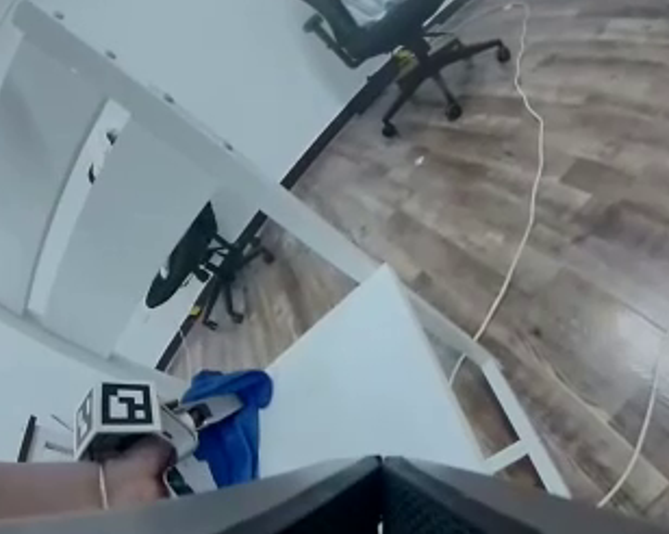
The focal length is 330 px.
the depth at the spot at <376, 16>?
a) 178.2 in b) 95.2 in c) 27.1 in d) 50.8 in
d)
Quick check: how far is the spot at <459, 333> from the spot at <622, 192>?
a) 45.7 in b) 207.9 in c) 21.4 in d) 97.5 in
c)
How far does the spot at <657, 354> lie from the point of view of this shot?
a) 24.3 in b) 15.5 in
b)
How far away does the spot at <622, 192> sit from the point where this was shot?
a) 22.8 in b) 32.1 in c) 45.3 in
a)
How far apart, point to point, are the spot at <103, 430> and the spot at <200, 404>?
a) 4.7 in b) 1.2 in c) 3.0 in d) 1.9 in
a)
Say how far the spot at <142, 215> is from the spot at <657, 354>.
a) 66.2 in b) 143.8 in c) 30.5 in d) 312.4 in
c)
